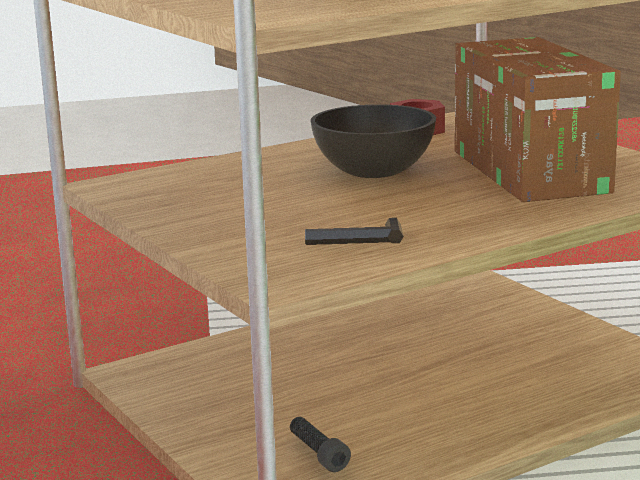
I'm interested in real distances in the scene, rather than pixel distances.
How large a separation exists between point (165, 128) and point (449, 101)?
1.08 meters

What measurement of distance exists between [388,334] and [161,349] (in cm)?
17.1

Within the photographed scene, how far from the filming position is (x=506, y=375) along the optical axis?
85.6cm

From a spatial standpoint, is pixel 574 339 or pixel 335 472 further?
pixel 574 339

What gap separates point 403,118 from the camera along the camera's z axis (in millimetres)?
868

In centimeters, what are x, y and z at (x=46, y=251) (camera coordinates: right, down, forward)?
(-25.9, 1.1, 116.4)

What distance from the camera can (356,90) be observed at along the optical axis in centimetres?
495.7

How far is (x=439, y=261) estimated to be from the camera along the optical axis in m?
0.68

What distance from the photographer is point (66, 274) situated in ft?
2.80

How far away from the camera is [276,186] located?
0.82 meters

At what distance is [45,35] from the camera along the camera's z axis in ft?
2.62

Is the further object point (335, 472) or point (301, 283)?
point (335, 472)

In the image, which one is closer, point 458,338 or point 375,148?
point 375,148

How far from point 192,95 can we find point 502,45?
444.5 centimetres

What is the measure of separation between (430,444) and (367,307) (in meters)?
0.23

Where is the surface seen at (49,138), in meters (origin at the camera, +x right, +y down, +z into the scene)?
(-0.181, -0.068, 0.823)

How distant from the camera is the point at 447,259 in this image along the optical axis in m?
0.68

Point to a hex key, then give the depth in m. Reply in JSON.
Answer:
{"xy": [356, 234], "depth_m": 0.703}

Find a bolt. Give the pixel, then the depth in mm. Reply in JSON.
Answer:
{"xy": [321, 445], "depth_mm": 737}
